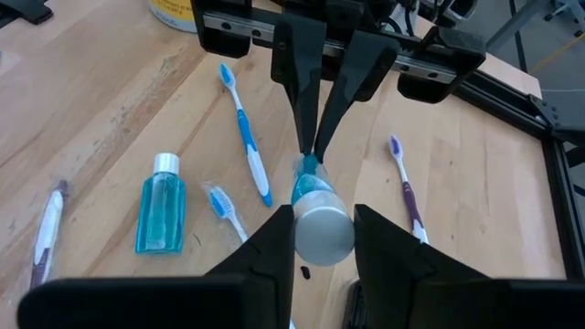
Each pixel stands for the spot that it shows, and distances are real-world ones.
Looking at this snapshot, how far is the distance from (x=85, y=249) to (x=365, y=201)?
27.2 centimetres

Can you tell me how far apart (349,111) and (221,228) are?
23.0 centimetres

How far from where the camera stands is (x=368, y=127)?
1.305ft

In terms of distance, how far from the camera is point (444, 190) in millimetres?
383

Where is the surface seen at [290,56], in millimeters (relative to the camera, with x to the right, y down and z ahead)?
(-2, -66, 178)

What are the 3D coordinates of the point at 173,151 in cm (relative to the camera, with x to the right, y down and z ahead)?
(-12.3, -1.5, 30.0)

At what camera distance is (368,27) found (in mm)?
186

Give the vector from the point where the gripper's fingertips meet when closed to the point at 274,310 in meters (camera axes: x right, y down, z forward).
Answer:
(-0.014, 0.010, -0.050)

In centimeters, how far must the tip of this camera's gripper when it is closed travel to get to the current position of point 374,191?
25.5

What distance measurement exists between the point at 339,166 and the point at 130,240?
228 millimetres

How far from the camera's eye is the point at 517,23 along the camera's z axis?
2.020 meters

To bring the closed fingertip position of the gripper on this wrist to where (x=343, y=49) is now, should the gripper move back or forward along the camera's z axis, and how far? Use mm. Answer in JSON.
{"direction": "forward", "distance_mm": 81}

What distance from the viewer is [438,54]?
0.624ft

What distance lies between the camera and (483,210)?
0.386 metres

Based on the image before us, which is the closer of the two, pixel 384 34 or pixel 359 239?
pixel 359 239

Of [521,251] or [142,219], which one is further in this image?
[521,251]

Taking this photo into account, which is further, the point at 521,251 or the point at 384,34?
the point at 521,251

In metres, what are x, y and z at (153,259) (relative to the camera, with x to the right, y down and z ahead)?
(-0.119, 0.079, 0.248)

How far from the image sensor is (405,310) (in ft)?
0.207

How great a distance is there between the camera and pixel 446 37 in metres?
0.174

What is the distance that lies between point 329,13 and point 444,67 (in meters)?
0.084

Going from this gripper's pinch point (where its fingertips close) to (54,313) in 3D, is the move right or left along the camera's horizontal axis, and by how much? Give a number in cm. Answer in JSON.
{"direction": "left", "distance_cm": 4.0}

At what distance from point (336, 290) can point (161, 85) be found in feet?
0.948

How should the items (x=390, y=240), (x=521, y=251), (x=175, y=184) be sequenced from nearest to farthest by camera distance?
(x=390, y=240)
(x=175, y=184)
(x=521, y=251)

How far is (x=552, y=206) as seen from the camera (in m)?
0.431

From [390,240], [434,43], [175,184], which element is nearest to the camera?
[390,240]

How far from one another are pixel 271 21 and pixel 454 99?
411mm
